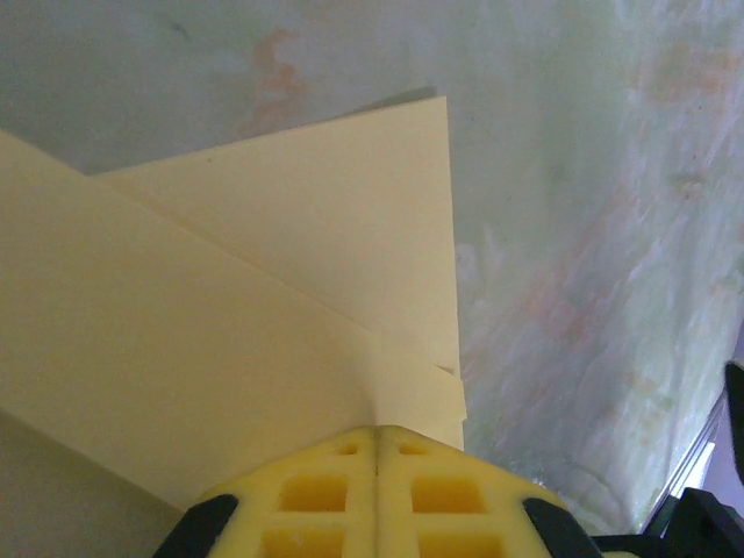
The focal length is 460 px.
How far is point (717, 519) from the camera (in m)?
0.145
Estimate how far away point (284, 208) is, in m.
0.067
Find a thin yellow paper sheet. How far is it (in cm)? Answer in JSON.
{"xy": [156, 353], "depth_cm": 6.0}
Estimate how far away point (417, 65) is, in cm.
7.8
